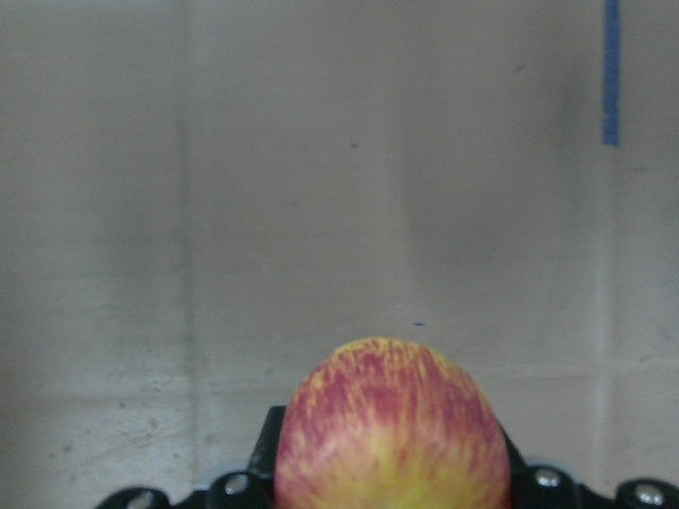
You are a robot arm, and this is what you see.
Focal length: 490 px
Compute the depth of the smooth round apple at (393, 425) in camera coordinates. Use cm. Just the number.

11.4

